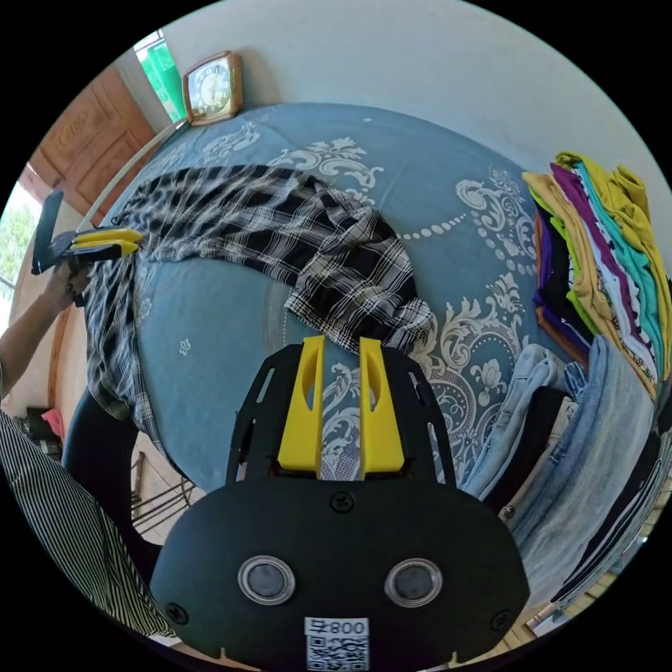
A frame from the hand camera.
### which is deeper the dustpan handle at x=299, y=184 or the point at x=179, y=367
Can't see any dustpan handle

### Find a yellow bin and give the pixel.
Can't see any yellow bin

### Locate any pants and estimate the distance from the camera (inches).
x=282, y=223, 10 inches

